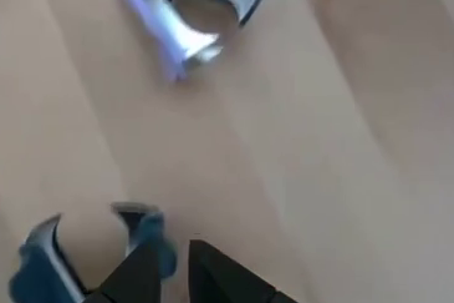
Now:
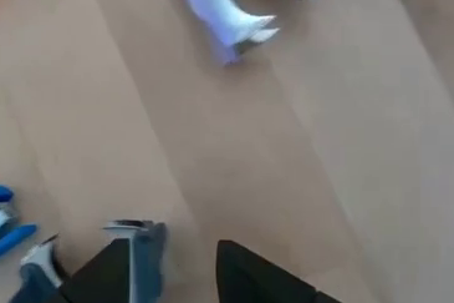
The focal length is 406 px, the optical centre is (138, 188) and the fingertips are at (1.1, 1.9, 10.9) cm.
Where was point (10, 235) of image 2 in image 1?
out of view
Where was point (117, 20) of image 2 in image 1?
[71, 32]
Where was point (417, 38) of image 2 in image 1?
[338, 70]
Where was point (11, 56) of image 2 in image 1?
out of view
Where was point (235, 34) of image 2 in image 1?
[183, 53]
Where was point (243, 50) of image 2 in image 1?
[190, 68]
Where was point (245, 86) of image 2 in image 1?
[191, 102]
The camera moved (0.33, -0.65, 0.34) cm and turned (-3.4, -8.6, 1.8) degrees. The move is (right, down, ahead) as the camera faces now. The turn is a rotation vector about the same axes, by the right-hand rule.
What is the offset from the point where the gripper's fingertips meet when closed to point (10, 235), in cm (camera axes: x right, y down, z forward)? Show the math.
Same point in image 1: out of view, so can't triangulate
Depth by eye ≈ 15.0 cm
Right of the camera = (x - centre x) · depth / focal length = (10 - 138) · 15.0 / 406 = -4.7 cm
Down from the camera = (y - centre y) · depth / focal length = (235 - 188) · 15.0 / 406 = 1.7 cm
From the fingertips = (right, down, depth) - fingertips = (-4.7, 1.7, 15.0) - (1.1, 1.9, 10.9) = (-5.8, -0.2, 4.1) cm
If I closed now, would that point be between the fingertips? no
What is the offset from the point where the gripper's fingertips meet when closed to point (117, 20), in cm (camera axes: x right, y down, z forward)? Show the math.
Same point in image 1: (71, 32)
Lens distortion: small
With the camera's turn undone = (71, 32) rotated by (3.4, 8.6, -1.8) degrees = (126, 7)
Disparity in y = 7 - 20 = -13 px
Pixels from centre = 7 - 188 = -181 px
Depth = (focal length · move down - pixels from centre · move ahead) / disparity = (406 · (-0.65) - (-181) · 0.34) / (-13) = (-263.9 - (-61.54)) / (-13) = -202.36 / (-13) = 15.6 cm
Right of the camera = (x - centre x) · depth / focal length = (117 - 138) · 15.6 / 406 = -0.8 cm
Down from the camera = (y - centre y) · depth / focal length = (20 - 188) · 15.6 / 406 = -6.5 cm
From the fingertips = (right, down, depth) - fingertips = (-0.8, -6.5, 15.6) - (1.1, 1.9, 10.9) = (-1.9, -8.4, 4.7) cm
If I closed now, would that point be between the fingertips? no
